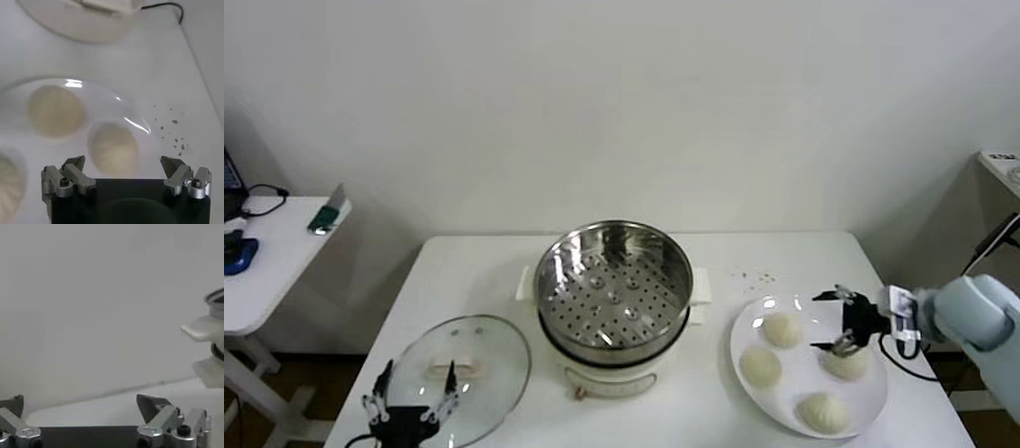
| the spot at (13,251) camera depth | 66.7 centimeters |
| distance camera to the spot at (26,293) | 68.6 centimeters |
| the spot at (2,371) distance to camera | 72.2 centimeters |
